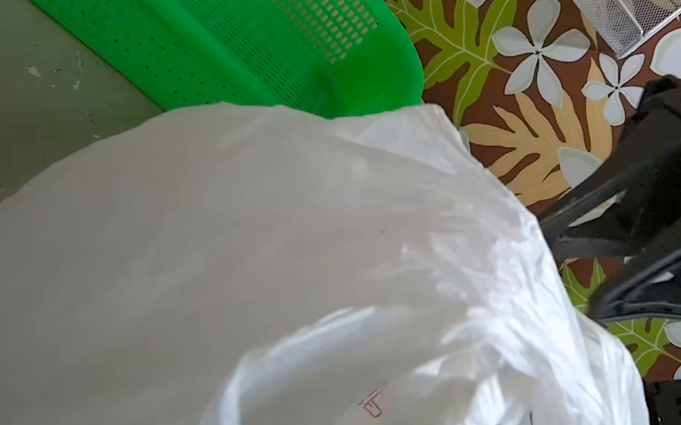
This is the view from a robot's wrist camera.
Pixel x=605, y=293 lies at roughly 15.8cm from the camera.
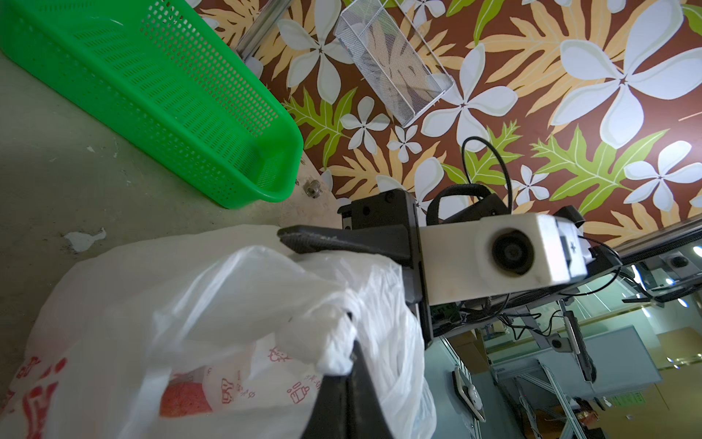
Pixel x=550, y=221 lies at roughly 11.1cm from the camera.
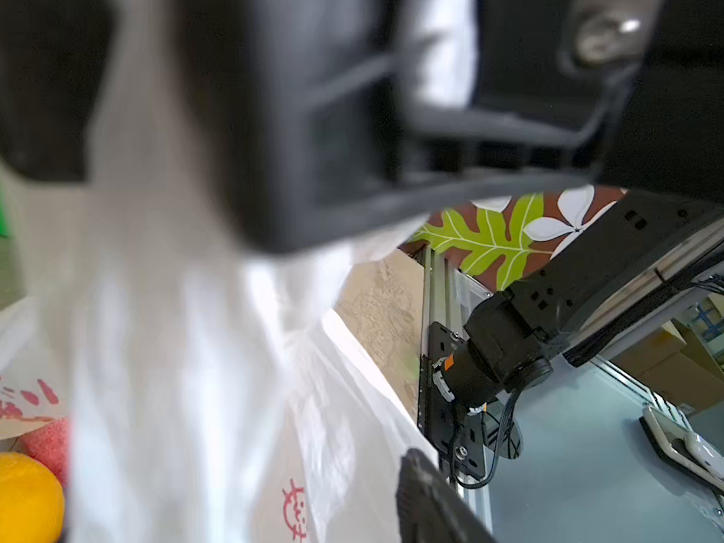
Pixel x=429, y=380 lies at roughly 55.4cm from the camera.
